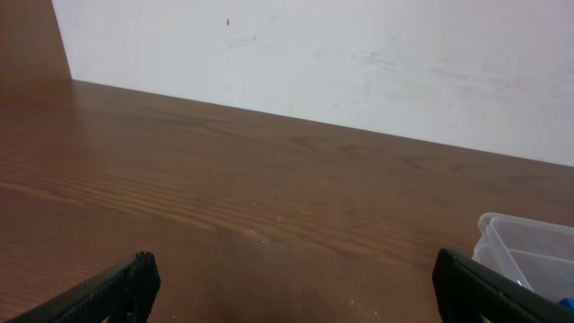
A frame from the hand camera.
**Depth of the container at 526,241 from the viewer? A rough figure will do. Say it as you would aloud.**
Ten inches

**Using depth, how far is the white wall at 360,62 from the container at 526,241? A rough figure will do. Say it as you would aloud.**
Fifteen inches

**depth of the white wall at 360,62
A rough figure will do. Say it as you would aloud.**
Twenty-one inches

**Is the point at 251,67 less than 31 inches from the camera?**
Yes

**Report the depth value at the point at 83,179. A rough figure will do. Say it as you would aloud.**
Fourteen inches

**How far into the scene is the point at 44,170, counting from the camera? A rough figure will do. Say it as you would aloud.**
Fifteen inches

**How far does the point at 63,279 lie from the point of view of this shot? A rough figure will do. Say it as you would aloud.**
Ten inches

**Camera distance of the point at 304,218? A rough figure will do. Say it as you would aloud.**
Fourteen inches

